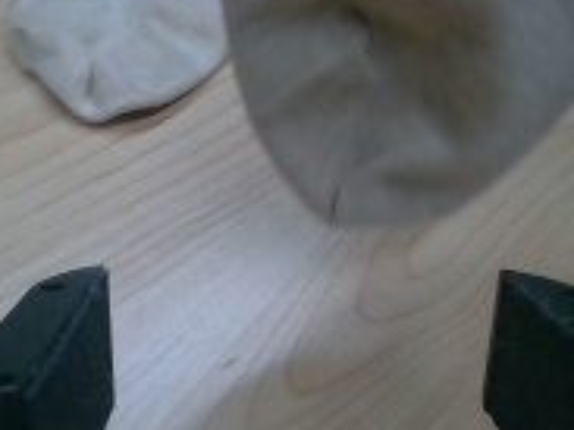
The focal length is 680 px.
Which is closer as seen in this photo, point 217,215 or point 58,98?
point 217,215

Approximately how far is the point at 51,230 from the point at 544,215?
0.147m

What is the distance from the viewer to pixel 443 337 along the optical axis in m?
0.178

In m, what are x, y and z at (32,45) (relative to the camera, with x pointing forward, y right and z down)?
(0.219, -0.082, -0.054)

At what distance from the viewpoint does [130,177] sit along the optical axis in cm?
19.7

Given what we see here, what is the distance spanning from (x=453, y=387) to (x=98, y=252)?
9.7cm

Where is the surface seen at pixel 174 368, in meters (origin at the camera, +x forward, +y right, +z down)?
(0.157, -0.027, 0.036)

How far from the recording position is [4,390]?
6.5 centimetres

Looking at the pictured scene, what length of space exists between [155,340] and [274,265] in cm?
4.0

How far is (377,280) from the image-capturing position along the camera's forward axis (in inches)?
7.36

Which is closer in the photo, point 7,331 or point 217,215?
point 7,331

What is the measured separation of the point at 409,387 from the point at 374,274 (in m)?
0.035

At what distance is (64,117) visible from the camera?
211mm

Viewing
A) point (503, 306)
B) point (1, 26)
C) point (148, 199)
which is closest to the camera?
point (503, 306)

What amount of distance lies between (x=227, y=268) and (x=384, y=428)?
5.8cm

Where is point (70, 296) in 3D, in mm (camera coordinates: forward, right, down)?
(88, -29, 11)

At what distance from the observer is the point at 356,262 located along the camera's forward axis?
19.0 centimetres

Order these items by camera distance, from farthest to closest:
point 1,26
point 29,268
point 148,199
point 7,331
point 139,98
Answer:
point 1,26 > point 139,98 > point 148,199 > point 29,268 > point 7,331

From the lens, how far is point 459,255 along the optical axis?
199 millimetres

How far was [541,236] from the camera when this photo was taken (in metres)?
0.210

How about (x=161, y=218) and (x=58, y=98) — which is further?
(x=58, y=98)

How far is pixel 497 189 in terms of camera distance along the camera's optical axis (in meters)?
0.220

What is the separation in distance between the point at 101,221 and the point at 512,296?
121 mm
